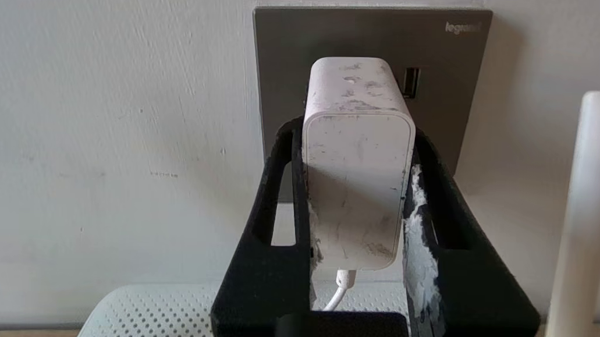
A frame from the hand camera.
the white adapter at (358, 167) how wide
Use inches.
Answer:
Maybe 1 inch.
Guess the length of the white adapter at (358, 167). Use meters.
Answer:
It measures roughly 0.06 meters.
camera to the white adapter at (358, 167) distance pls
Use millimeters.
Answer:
The camera is 97 millimeters from the white adapter at (358, 167).
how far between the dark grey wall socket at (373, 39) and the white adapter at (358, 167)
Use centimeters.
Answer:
Roughly 6 centimeters.
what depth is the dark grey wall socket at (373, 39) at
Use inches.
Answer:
It's 5 inches away.
